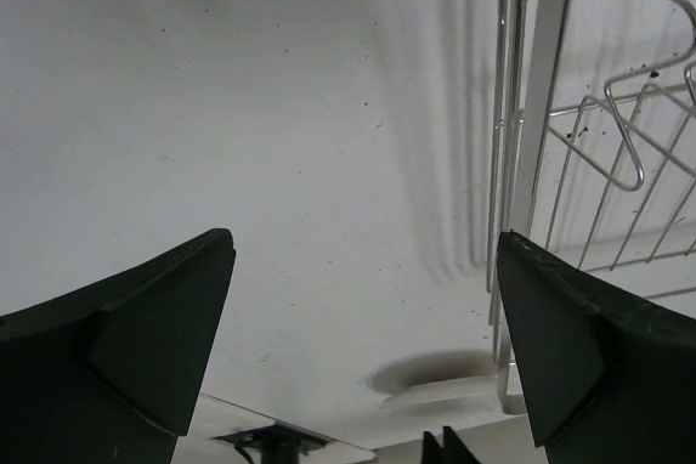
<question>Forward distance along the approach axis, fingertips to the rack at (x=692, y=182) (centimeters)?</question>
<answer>13.9 cm.</answer>
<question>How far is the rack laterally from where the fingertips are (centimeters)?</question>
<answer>Right by 23.0 cm.</answer>
